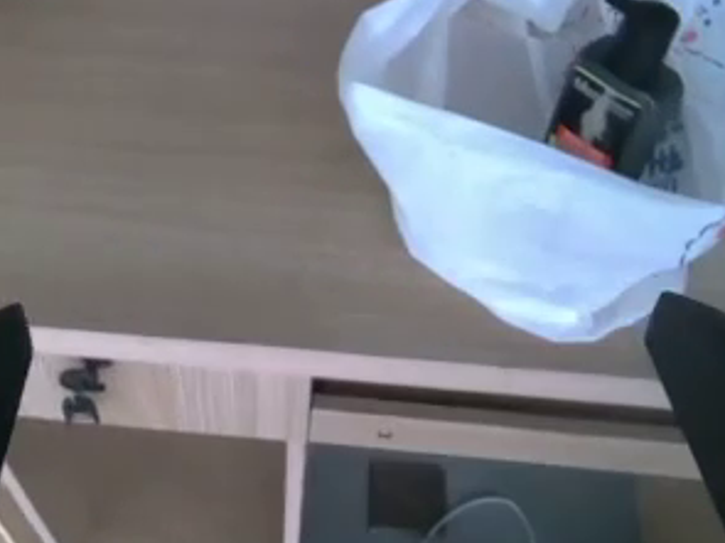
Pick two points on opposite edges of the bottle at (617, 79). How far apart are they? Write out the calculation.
Actual size ~ 6.7 cm
Endpoints: (573, 61), (680, 104)
Size in the image = sqrt((680 - 573)**2 + (104 - 61)**2) = 115 px
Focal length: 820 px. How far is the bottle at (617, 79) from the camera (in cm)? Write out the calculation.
Distance from the camera = focal length * actual size / size in the image = 820 * 6.7 / 115 = 47.8 cm
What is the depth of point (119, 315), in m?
0.499
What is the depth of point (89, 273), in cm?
51.8
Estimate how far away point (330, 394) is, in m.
0.579
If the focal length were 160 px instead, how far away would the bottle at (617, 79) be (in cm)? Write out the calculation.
Distance from the camera = focal length * actual size / size in the image = 160 * 6.7 / 115 = 9.3 cm
